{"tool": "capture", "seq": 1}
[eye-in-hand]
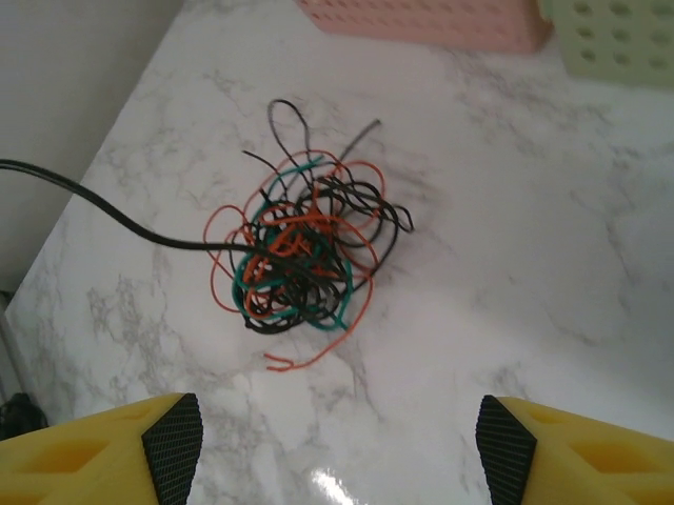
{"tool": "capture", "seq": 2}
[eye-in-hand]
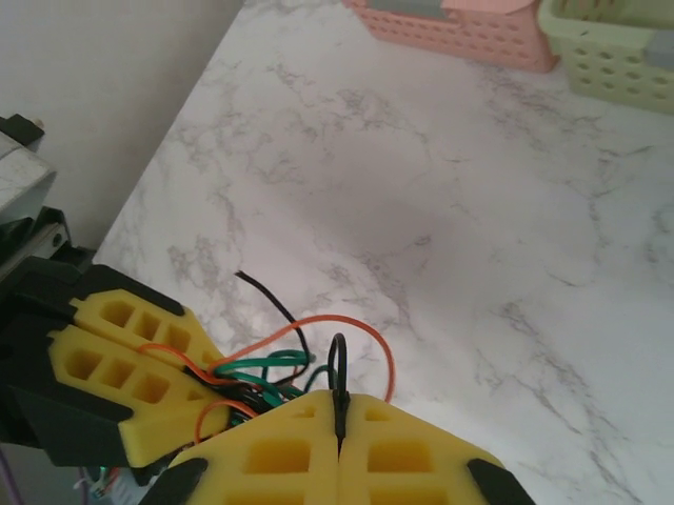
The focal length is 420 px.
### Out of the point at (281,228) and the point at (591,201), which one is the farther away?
the point at (281,228)

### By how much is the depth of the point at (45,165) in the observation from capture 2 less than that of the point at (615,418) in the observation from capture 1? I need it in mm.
51 mm

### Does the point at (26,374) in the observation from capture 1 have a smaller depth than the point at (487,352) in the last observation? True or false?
false

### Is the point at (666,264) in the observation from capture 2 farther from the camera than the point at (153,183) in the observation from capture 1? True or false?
false

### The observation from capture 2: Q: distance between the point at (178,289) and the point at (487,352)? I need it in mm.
approx. 357 mm

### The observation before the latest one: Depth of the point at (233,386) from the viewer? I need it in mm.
approx. 284 mm

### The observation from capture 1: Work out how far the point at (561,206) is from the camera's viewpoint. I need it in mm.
approx. 206 mm

